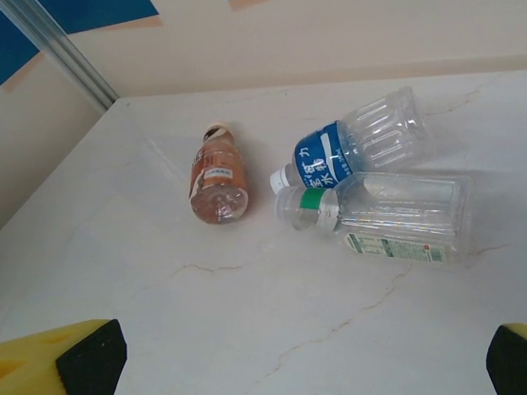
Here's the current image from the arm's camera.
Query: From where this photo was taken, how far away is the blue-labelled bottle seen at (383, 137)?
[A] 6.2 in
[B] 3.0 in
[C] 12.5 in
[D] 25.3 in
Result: [C] 12.5 in
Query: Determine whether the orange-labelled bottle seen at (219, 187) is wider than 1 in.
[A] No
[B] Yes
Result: [B] Yes
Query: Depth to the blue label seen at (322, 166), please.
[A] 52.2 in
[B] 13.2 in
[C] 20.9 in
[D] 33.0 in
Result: [B] 13.2 in
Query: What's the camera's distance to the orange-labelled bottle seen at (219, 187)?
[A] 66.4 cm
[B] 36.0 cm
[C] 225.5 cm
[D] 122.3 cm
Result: [B] 36.0 cm
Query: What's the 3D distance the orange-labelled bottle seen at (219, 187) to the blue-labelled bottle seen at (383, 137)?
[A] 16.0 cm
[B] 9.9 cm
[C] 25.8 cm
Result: [A] 16.0 cm
